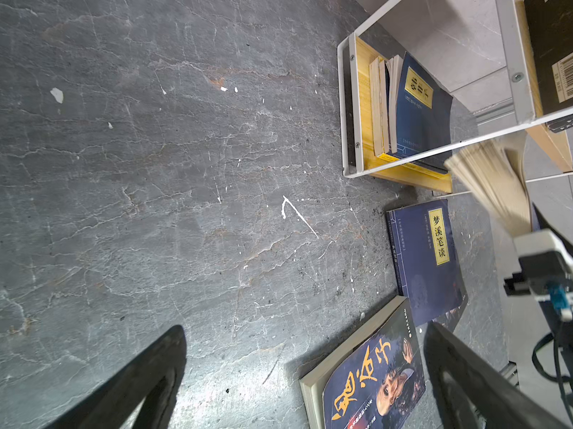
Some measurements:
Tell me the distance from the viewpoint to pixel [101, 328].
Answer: 189 mm
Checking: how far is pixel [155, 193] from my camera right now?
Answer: 215 mm
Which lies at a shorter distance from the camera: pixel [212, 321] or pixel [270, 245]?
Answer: pixel [212, 321]
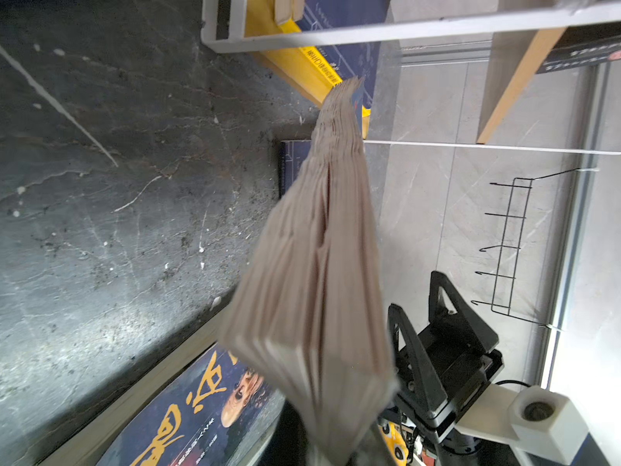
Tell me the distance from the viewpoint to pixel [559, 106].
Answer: 606 mm
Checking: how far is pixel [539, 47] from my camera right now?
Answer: 128 mm
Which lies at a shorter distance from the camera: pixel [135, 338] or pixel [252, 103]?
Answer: pixel [135, 338]
